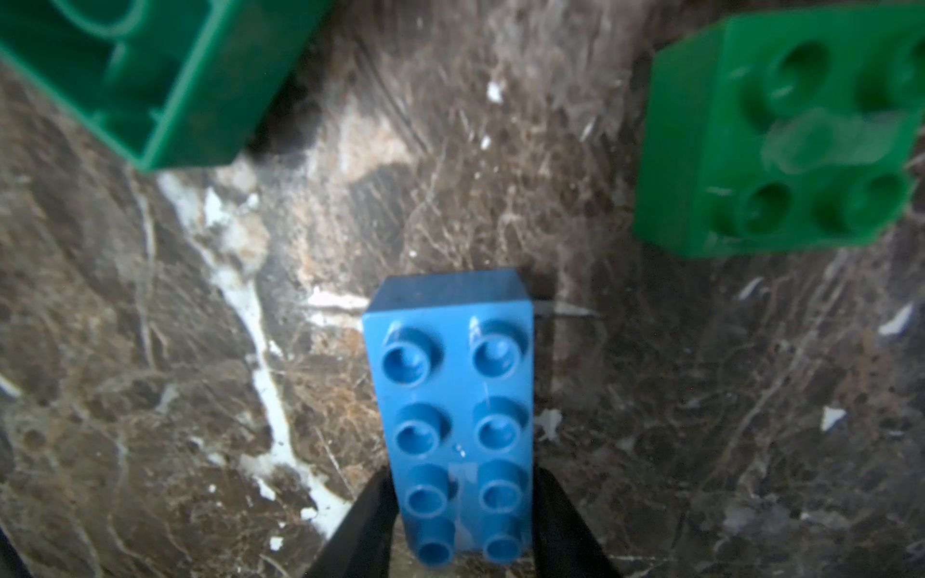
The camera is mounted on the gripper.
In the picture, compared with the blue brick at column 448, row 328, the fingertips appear lower.
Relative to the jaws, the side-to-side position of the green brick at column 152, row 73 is 4.8cm left.
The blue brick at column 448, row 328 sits 5.7cm from the gripper's fingertips.
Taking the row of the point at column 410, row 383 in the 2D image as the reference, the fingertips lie below it.
